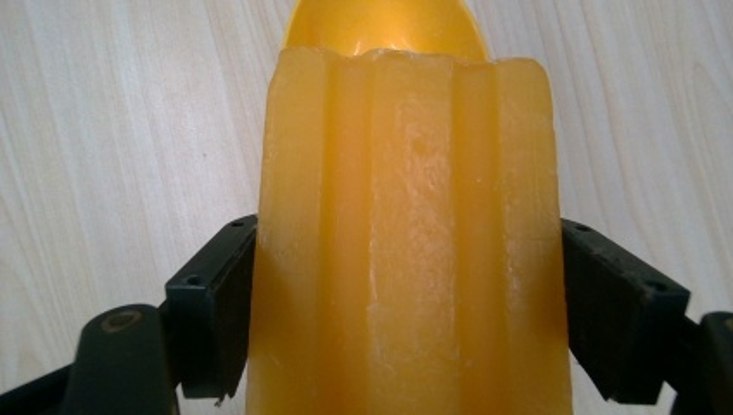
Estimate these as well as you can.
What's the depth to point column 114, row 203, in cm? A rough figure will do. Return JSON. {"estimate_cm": 18}
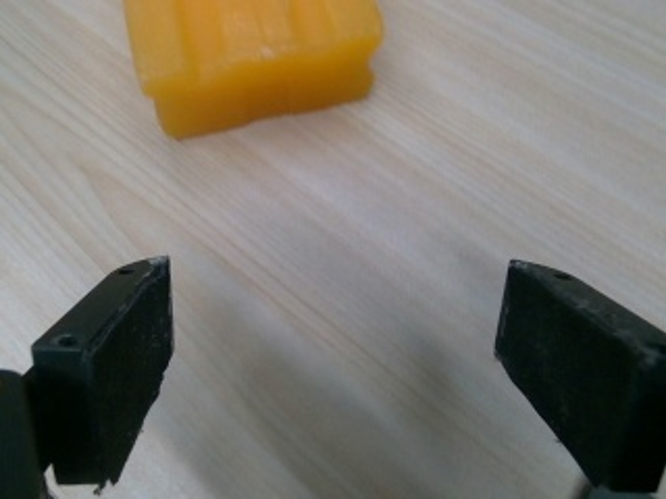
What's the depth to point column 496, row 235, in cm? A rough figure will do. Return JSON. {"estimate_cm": 14}
